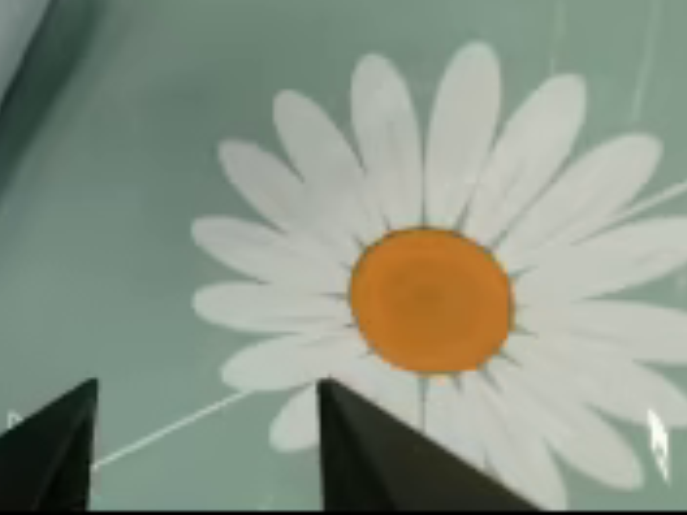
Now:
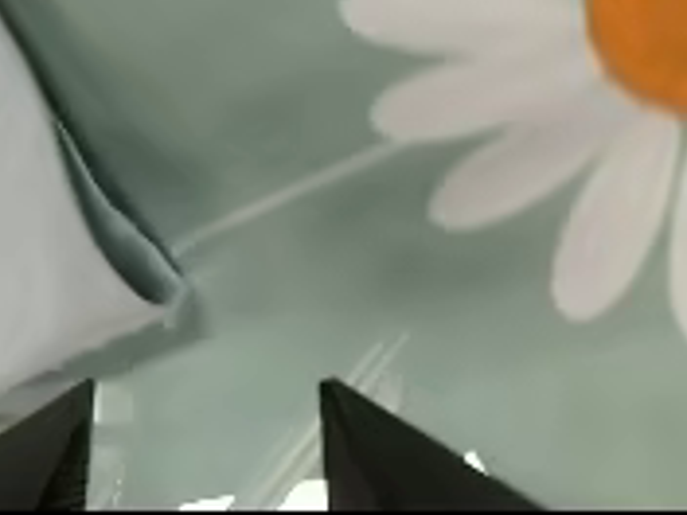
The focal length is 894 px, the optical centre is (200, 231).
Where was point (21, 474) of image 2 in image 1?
on the gripper
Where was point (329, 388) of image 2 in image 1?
on the gripper
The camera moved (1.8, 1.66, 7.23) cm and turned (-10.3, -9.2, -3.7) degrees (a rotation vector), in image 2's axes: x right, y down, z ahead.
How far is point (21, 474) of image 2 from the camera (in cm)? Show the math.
Same point in image 1: it moves with the camera, so can't triangulate
Estimated depth ≈ 14.2 cm
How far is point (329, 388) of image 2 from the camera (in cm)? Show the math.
Same point in image 1: it moves with the camera, so can't triangulate
Estimated depth ≈ 18.9 cm
